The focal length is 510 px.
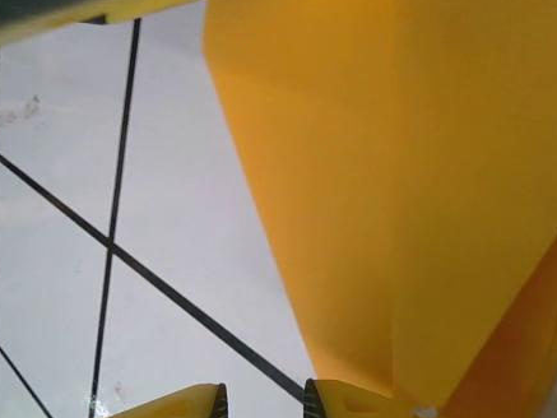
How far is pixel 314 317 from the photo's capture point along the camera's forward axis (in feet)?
0.37

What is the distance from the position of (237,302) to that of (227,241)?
0.02 meters

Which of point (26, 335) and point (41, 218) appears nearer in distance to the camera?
point (41, 218)

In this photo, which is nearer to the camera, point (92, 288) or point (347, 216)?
point (347, 216)

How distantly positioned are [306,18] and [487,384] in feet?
0.26

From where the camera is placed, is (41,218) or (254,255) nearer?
(254,255)

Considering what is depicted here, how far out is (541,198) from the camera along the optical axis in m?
0.08

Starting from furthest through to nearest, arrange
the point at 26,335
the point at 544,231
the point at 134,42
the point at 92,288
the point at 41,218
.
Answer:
the point at 26,335 → the point at 41,218 → the point at 92,288 → the point at 134,42 → the point at 544,231

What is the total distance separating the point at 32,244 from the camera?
8.13 inches

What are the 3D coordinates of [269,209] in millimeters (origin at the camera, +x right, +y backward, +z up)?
(-2, -118, 0)

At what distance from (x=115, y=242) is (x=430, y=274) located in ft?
0.35

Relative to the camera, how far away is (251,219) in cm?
12.2

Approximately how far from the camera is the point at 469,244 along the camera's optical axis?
8.8 cm

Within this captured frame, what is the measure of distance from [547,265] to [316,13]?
0.210ft

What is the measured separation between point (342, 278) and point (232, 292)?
34mm

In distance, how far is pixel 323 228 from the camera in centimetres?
10.8

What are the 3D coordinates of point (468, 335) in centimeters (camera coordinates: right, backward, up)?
(3.4, -9.0, -2.2)

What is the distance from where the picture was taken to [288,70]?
110mm

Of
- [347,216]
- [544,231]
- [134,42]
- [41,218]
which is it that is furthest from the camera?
[41,218]

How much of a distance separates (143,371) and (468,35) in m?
0.13

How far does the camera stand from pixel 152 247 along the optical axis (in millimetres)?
150

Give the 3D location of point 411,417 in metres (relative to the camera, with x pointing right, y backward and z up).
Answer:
(0.019, -0.073, -0.030)

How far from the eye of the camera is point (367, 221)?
0.10m
